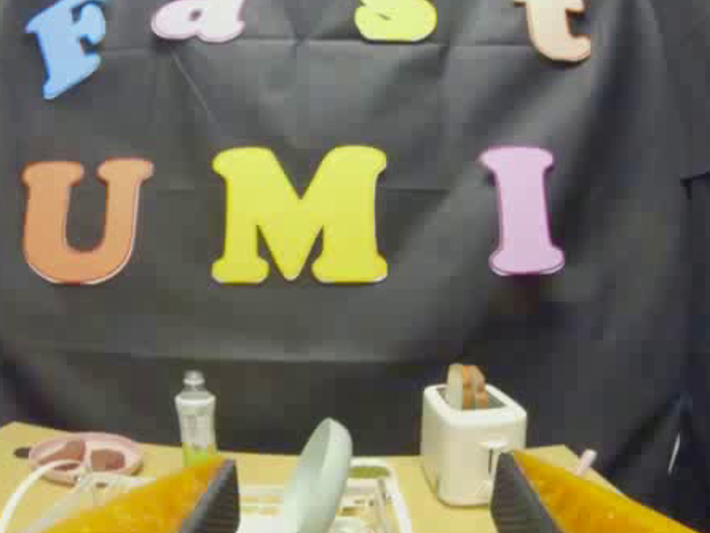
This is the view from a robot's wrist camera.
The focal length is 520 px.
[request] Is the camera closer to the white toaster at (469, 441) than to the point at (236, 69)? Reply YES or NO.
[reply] YES
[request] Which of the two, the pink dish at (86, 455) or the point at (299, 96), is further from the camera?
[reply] point at (299, 96)
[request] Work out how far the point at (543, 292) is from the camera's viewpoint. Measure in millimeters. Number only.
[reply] 1009
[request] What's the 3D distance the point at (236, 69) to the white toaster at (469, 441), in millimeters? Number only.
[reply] 944
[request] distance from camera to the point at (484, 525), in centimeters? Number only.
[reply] 60
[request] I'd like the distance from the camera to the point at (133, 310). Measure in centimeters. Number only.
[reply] 98
